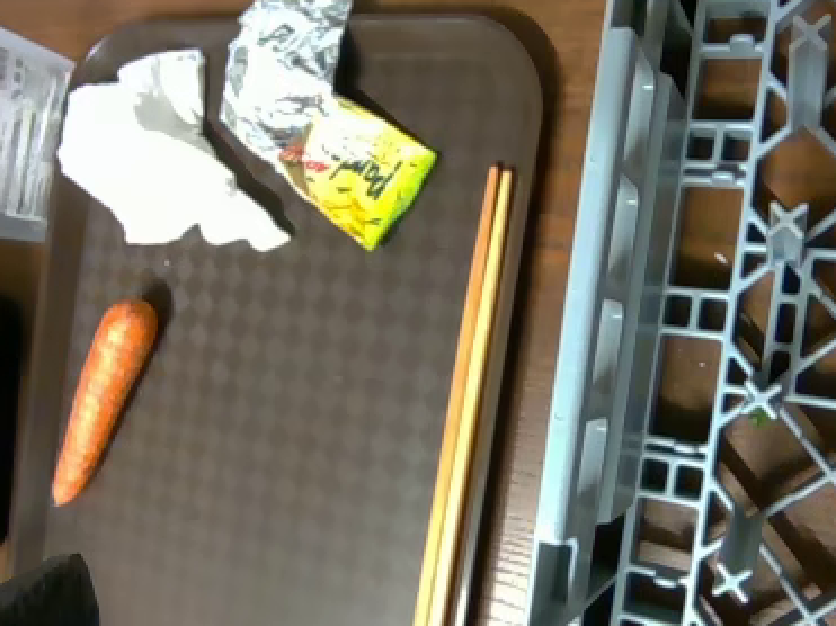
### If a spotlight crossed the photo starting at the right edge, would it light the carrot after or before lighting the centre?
after

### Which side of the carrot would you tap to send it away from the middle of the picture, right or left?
right

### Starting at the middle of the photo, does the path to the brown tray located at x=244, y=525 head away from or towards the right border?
away from

